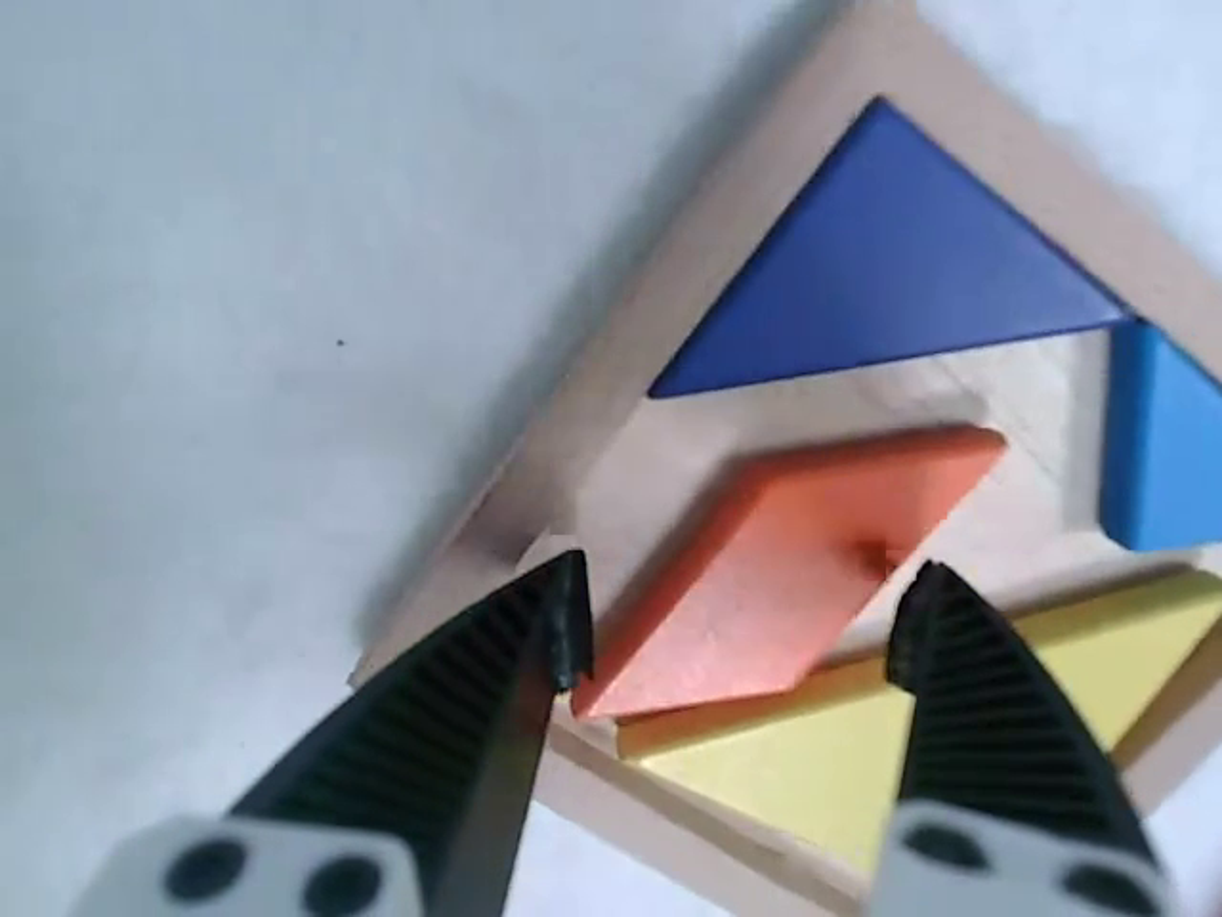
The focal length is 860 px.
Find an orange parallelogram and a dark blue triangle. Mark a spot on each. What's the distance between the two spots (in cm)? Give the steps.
Orange parallelogram: pixel (795, 562), depth ≈ 13.4 cm
Dark blue triangle: pixel (886, 256), depth ≈ 12.1 cm
Offset in the image plane ≈ 4.6 cm
Depth offset = 13.4 − 12.1 = 1.3 cm
Distance = √(offset in the image plane² + depth offset²) = √(4.6² + 1.3²) = 4.8 cm
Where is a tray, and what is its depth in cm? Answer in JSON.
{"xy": [632, 381], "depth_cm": 12.5}
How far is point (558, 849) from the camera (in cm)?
15.4
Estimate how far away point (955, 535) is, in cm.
14.0
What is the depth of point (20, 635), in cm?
13.7
